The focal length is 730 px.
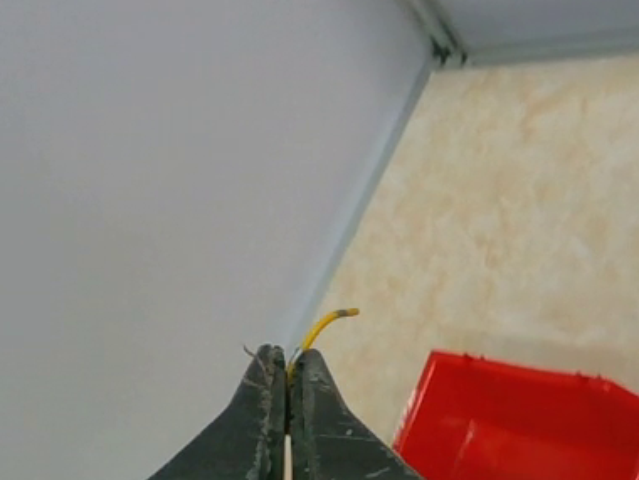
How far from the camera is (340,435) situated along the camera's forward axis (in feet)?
0.308

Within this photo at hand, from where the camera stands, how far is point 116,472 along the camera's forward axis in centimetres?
66.5

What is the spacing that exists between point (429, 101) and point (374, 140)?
0.257ft

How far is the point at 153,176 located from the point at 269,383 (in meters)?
0.575

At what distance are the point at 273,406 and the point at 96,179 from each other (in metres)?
0.559

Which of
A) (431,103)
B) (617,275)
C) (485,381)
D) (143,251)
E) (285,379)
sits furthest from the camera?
(431,103)

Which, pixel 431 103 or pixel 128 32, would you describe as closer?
pixel 128 32

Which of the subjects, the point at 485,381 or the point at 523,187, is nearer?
the point at 485,381

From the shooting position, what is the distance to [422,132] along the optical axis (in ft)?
2.763

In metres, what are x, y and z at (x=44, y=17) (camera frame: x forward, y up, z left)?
(0.583, 0.179, 0.222)

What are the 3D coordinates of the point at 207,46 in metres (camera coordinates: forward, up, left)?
(0.697, 0.184, 0.108)

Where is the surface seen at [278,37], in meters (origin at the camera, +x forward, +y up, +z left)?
(0.757, 0.208, 0.043)

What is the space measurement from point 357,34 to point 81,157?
37.0 cm

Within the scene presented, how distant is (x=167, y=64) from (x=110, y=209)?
0.144 meters

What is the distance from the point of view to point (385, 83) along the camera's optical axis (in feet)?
2.887

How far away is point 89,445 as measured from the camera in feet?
2.105

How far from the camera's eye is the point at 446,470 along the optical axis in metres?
0.581

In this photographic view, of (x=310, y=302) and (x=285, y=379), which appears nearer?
(x=285, y=379)

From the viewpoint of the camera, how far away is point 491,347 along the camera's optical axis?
636 millimetres

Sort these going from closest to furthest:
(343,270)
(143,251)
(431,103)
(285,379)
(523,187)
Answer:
(285,379) < (143,251) < (523,187) < (343,270) < (431,103)

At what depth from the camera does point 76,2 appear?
1.971 feet

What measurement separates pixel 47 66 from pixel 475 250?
0.417 metres

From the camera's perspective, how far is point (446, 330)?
67.2cm
